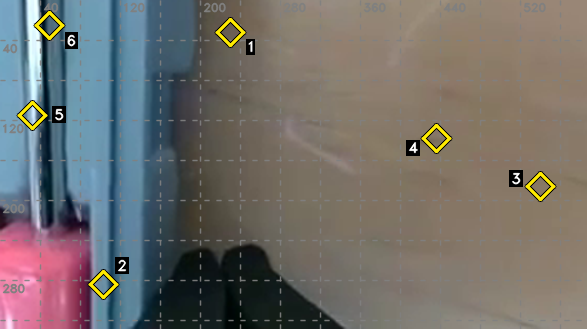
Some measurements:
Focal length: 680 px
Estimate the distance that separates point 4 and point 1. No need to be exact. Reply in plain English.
My estimate is 3 cm.

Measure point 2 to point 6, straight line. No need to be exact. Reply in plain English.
That's roughly 4 cm.

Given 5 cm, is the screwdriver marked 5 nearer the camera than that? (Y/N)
N

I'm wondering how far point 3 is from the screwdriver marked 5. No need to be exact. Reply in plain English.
Roughly 7 cm.

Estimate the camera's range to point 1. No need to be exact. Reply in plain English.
9 cm, roughly.

